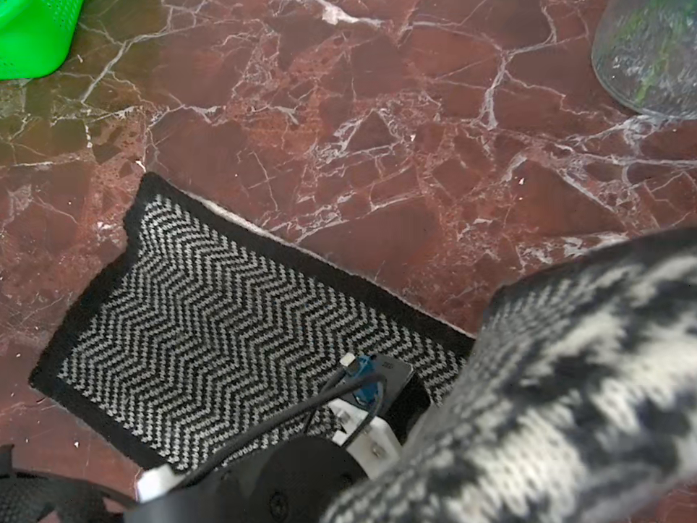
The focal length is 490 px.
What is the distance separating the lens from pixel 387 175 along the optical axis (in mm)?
442

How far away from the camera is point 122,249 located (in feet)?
1.459

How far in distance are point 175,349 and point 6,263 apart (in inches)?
7.76

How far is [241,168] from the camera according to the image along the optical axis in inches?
18.19

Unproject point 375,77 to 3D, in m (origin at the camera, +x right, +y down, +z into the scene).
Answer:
(0.026, -0.166, 0.483)

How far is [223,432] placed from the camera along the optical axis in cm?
36.4

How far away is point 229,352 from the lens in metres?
0.386

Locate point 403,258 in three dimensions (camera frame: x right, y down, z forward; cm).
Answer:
(4.5, -0.1, 41.1)

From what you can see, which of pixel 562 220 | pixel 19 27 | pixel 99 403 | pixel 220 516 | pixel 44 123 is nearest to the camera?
pixel 220 516

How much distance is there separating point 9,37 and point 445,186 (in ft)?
1.410

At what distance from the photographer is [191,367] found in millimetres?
387

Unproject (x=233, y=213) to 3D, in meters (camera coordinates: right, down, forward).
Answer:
(-0.105, -0.039, 0.442)

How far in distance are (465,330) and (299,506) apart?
0.925ft

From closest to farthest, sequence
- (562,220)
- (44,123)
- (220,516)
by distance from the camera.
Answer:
(220,516), (562,220), (44,123)

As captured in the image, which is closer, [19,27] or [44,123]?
[19,27]

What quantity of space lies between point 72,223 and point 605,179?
481mm

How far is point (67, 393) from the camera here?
1.275 ft

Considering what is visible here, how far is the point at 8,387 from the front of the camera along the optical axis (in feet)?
1.327

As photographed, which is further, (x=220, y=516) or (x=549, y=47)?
(x=549, y=47)

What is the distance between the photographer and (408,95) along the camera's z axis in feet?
1.543

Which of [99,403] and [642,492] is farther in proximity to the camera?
[99,403]

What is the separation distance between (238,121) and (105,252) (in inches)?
6.75

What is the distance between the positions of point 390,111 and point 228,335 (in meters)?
0.243
